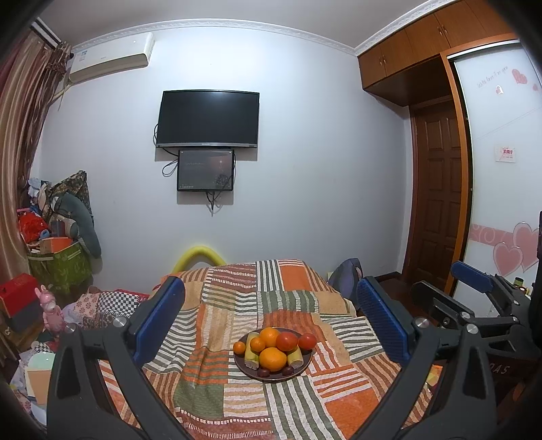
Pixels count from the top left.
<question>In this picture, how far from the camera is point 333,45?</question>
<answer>approx. 1.46 m</answer>
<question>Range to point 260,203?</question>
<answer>approx. 1.54 m</answer>
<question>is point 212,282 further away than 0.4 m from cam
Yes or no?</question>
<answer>yes</answer>
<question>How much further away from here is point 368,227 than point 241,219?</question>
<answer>approx. 0.34 m</answer>
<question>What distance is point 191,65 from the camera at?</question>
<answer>approx. 1.22 m</answer>
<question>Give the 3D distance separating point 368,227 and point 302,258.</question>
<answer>approx. 0.74 m</answer>
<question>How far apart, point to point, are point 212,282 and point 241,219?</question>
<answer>approx. 0.84 m</answer>
